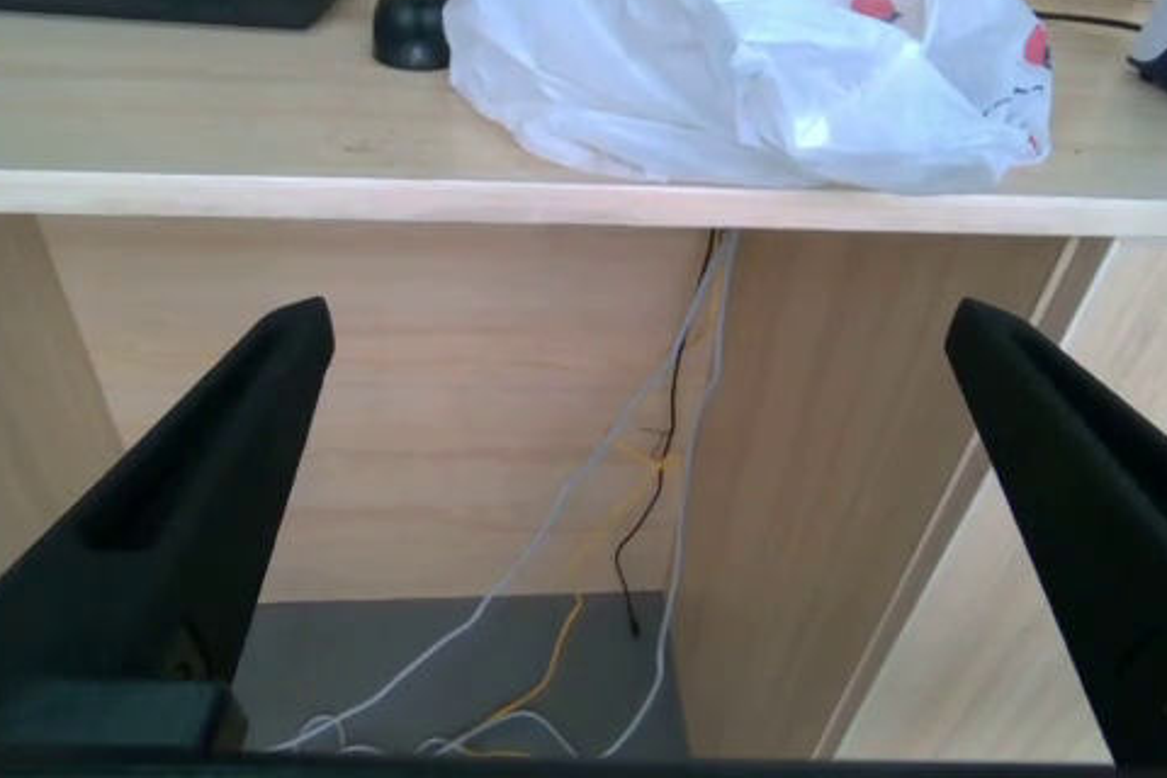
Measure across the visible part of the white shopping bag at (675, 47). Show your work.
Physical size ≈ 28.8 cm
Edges: (453, 47), (1046, 47)
Size in pixels = 1046 - 453 = 593 px
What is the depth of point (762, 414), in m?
0.757
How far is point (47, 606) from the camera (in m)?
0.071
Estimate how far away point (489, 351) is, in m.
0.891
